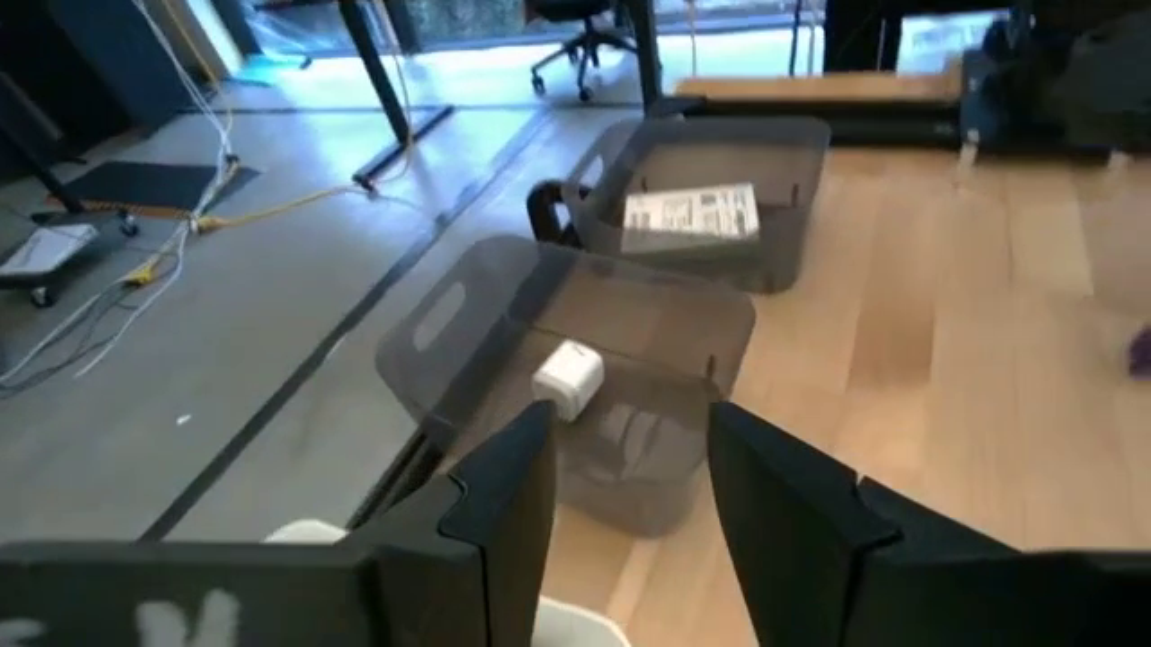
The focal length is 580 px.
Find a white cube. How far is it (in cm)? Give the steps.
Location: (567, 376)
Endpoints: (547, 359), (593, 396)
Apparent span = sqrt((593 - 547)^2 + (396 - 359)^2) = 59 px
Real span ≈ 3.8 cm
Distance from the camera = focal length * real span / apparent span = 580 * 3.8 / 59 = 37.4 cm
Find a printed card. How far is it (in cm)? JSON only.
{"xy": [693, 214], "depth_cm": 50.5}
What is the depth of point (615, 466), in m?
0.354
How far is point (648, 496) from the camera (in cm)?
29.2
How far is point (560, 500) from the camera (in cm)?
8.1
